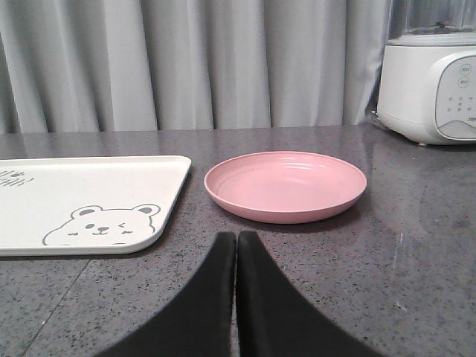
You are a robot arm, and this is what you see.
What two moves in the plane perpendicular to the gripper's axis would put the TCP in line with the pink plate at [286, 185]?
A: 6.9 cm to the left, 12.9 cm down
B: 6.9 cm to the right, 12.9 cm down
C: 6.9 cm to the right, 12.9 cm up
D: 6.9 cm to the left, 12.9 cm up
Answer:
B: 6.9 cm to the right, 12.9 cm down
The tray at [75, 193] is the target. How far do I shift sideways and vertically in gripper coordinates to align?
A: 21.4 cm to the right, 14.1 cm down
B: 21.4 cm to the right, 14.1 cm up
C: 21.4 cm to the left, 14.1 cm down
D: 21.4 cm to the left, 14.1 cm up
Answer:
C: 21.4 cm to the left, 14.1 cm down
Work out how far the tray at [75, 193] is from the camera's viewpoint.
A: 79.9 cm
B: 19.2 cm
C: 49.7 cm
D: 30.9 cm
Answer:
C: 49.7 cm
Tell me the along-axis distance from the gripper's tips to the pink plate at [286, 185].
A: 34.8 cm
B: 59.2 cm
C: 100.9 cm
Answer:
A: 34.8 cm
